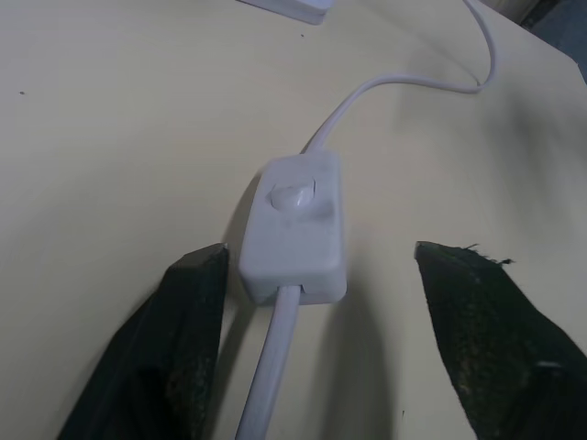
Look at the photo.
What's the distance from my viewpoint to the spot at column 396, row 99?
It's about 21.3 centimetres away.
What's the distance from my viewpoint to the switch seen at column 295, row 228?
It's about 9.6 centimetres away.
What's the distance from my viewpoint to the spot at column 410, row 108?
It's about 21.3 centimetres away.
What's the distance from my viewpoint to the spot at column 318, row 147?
It's about 15.3 centimetres away.
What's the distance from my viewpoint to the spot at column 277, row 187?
It's about 11.0 centimetres away.
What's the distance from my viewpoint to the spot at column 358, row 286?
It's about 12.0 centimetres away.
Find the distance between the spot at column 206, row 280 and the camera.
The camera is 8.0 centimetres from the spot at column 206, row 280.
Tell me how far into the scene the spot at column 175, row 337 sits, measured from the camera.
The depth is 6.2 centimetres.
